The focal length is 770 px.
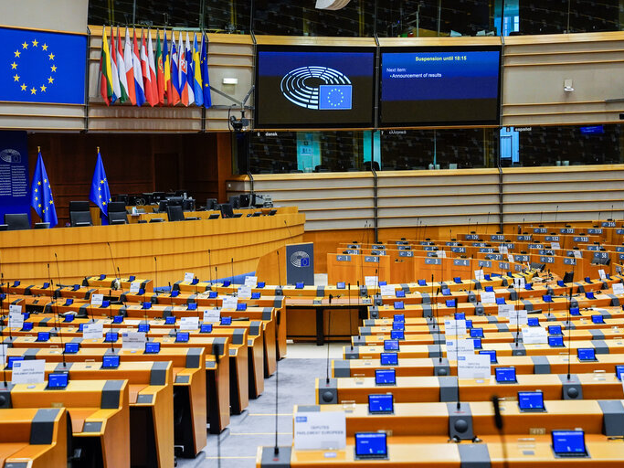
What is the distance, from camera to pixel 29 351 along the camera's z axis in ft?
26.7

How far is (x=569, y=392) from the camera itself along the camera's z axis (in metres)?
6.33

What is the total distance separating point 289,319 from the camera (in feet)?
44.4

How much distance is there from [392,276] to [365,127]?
6.39 meters

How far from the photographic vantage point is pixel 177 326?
33.6ft

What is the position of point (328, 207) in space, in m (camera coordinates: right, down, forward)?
(0.52, -0.85, 24.28)

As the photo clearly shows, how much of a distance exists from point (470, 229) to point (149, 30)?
11.8m

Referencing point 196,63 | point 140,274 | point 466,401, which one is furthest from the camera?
point 196,63

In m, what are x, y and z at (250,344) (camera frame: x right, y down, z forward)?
(-0.78, 1.40, 9.74)

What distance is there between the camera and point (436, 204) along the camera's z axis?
2484 cm

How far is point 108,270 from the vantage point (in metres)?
16.9

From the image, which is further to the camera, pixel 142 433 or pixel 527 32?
pixel 527 32

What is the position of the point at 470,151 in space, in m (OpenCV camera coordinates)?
(5.22, -2.73, 25.32)

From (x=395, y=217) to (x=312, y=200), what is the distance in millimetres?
2769

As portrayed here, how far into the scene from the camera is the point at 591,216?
24.9 m

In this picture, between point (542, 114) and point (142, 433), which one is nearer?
point (142, 433)

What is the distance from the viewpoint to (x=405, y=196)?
24635mm

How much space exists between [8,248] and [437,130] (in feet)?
48.2

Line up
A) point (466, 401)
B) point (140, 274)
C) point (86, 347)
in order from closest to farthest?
point (466, 401) < point (86, 347) < point (140, 274)

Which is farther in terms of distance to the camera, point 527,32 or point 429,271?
point 527,32

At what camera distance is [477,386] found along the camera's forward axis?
6388mm

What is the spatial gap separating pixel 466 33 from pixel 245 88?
747 cm

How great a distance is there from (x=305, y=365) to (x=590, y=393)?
19.7 ft
